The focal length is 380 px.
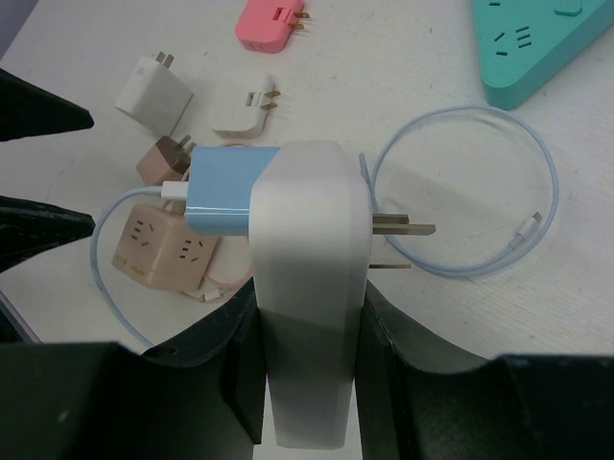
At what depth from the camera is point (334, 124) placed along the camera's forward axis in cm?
32.6

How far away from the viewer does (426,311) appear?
265 mm

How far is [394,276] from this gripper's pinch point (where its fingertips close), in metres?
0.143

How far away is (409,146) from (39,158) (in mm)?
444

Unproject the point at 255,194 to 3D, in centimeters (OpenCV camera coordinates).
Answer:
(-1.5, -1.0, 9.3)

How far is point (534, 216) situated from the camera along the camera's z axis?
0.255m

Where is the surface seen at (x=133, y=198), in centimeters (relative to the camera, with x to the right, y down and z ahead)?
(-18.7, -3.8, 38.8)

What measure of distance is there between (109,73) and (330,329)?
1.577ft

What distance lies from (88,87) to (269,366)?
0.485 m

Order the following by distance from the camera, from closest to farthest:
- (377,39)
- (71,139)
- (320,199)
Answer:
(320,199), (377,39), (71,139)

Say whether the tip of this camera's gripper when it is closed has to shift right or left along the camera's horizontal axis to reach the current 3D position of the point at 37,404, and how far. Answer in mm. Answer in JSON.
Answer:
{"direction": "left", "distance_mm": 21}

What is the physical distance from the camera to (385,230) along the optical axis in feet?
0.542

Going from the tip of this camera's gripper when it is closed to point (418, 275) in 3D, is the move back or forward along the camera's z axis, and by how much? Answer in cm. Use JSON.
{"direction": "forward", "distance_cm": 12.3}

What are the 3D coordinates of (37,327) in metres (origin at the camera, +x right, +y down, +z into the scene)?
(-0.292, 0.096, 0.393)

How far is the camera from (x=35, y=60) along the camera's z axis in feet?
1.690

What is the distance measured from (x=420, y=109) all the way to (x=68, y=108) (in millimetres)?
251

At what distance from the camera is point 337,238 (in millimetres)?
91

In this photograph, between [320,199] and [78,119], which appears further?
[78,119]

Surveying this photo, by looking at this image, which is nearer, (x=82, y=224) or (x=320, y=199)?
(x=320, y=199)

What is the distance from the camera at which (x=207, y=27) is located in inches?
16.16

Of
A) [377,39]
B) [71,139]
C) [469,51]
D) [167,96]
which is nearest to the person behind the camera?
[469,51]

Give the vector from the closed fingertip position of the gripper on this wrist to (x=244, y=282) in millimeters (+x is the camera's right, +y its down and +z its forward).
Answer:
(-58, 21, 171)

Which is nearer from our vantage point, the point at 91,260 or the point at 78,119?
the point at 78,119

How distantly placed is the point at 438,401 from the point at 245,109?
0.334 m

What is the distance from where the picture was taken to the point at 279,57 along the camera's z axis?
0.365m

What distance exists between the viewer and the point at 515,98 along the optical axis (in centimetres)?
26.4

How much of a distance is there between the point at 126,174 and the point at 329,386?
1.189ft
